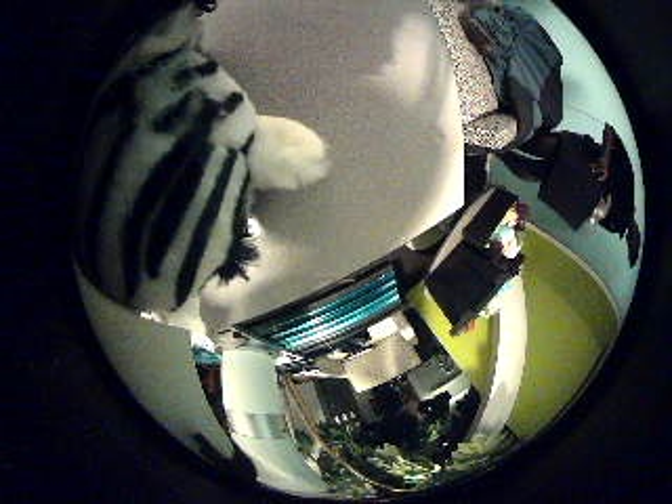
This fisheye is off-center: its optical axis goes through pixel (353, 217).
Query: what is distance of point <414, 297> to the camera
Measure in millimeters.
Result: roughly 1764 mm
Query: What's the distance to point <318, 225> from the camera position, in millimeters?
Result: roughly 93 mm
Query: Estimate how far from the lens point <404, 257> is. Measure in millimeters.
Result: roughly 1431 mm
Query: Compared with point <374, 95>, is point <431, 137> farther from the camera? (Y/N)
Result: Y
